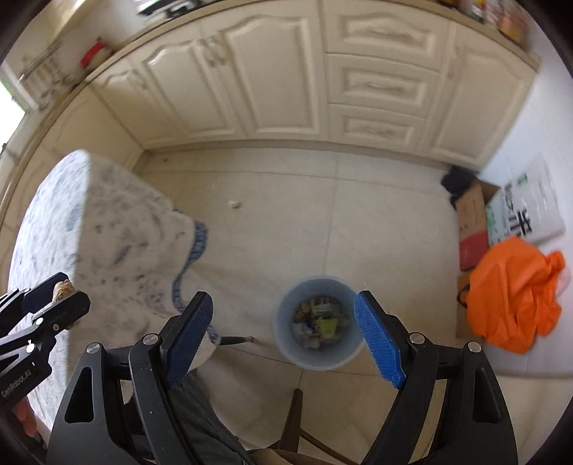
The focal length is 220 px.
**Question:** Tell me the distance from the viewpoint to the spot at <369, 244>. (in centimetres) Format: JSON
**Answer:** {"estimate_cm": 79.8}

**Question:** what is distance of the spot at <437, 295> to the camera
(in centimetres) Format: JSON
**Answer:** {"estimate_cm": 66.9}

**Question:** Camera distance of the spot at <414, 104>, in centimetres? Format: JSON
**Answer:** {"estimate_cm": 59.3}

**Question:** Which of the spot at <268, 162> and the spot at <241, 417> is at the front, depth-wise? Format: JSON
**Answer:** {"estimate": "spot at <241, 417>"}

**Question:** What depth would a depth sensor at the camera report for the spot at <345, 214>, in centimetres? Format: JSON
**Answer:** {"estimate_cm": 86.1}

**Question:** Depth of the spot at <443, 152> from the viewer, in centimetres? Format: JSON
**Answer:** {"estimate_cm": 73.7}

